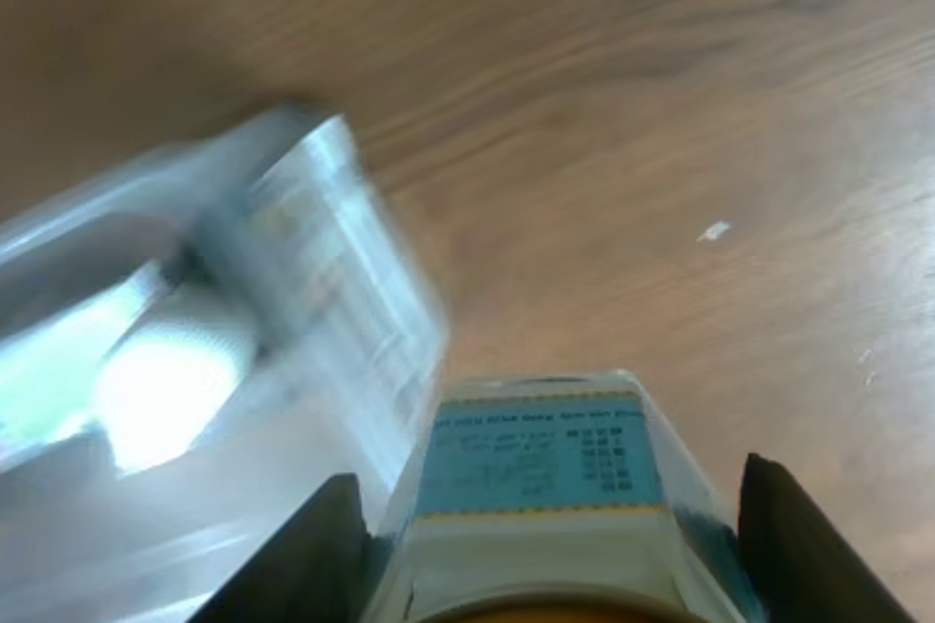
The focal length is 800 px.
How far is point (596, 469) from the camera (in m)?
0.084
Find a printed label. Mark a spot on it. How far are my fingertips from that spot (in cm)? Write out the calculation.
Where the fingertips would meet: pixel (510, 517), depth ≈ 9.5 cm
Printed label: pixel (527, 456), depth ≈ 8.7 cm
Ahead = object depth − fingertip depth = 8.7 − 9.5 = -0.8 cm
Right of the fingertips ≈ 0.2 cm
Down from the fingertips ≈ -1.0 cm
Straight-line distance = √(ahead² + right² + down²) = √((-0.8)² + 0.2² + (-1.0)²) = 1.3 cm
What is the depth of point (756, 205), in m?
0.284
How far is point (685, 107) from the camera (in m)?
0.273
